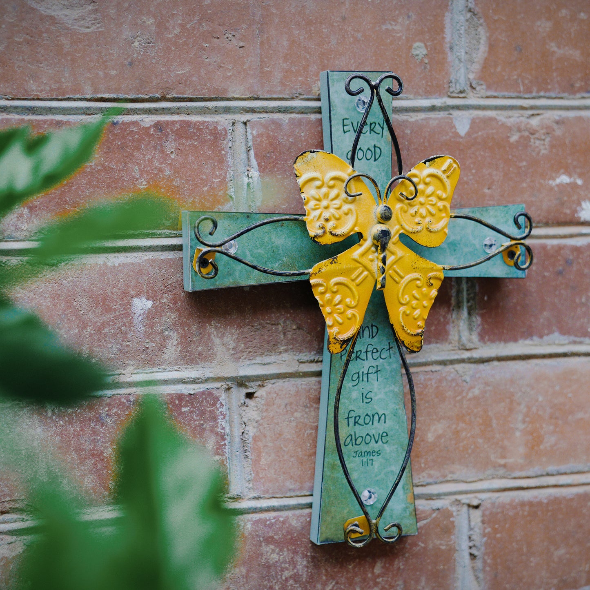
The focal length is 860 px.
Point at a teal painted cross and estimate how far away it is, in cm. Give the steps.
Location: (372, 344)
Edges: (334, 71), (341, 539)
Apparent size = sqrt((341 - 334)**2 + (539 - 71)**2) = 468 px
Real size ~ 24.5 cm
Distance = focal length * real size / apparent size = 860 * 24.5 / 468 = 45.0 cm
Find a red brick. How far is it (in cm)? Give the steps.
Location: (172, 316)
Edges: (16, 297), (323, 332)
Apparent size = sqrt((323 - 16)**2 + (332 - 297)**2) = 309 px
Real size ~ 16.2 cm
Distance = focal length * real size / apparent size = 860 * 16.2 / 309 = 45.1 cm
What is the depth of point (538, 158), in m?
0.490
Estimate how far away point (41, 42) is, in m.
0.441
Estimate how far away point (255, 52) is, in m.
0.460
